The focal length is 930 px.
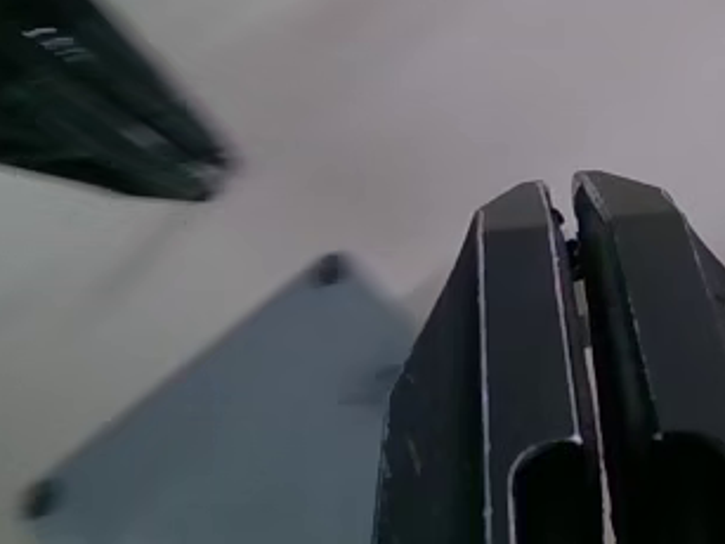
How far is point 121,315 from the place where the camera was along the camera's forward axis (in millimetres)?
269

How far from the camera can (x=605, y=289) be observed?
73 mm

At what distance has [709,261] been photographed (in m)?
0.074

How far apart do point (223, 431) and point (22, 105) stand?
0.064 meters

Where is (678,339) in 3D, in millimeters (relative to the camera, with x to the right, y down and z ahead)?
(23, 5, 66)

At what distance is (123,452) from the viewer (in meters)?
0.172

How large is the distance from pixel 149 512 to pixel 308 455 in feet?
0.091

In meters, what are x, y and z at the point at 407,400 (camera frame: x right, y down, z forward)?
(0.003, 0.009, 0.070)

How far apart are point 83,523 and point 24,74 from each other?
7.6 centimetres

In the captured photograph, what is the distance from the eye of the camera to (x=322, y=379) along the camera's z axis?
168 mm

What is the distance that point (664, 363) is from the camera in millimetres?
65

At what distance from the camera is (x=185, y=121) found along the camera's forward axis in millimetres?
137

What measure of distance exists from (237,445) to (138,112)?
0.200 ft

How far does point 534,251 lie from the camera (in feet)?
0.253

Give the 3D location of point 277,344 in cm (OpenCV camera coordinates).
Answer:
(-1.5, 1.3, 17.5)

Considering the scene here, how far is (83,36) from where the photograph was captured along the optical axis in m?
0.132
